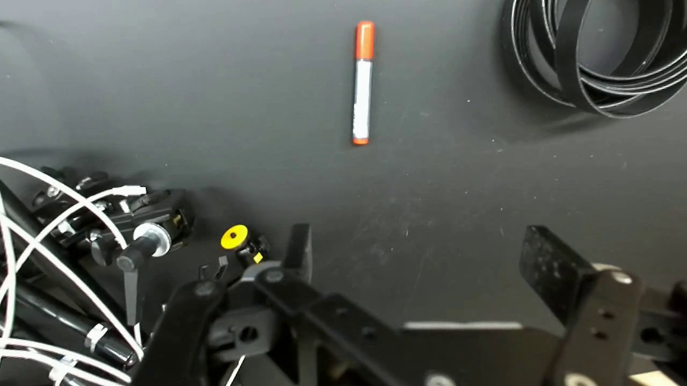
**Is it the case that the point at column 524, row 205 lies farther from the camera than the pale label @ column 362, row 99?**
yes

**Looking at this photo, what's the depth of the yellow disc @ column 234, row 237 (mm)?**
Maybe 458 mm.

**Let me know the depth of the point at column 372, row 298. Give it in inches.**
Its depth is about 21.5 in.

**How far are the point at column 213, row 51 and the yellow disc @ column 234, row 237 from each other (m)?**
Somewhere around 0.205 m.

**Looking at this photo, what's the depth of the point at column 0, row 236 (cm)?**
About 37.1 cm.

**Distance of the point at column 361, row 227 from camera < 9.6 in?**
no

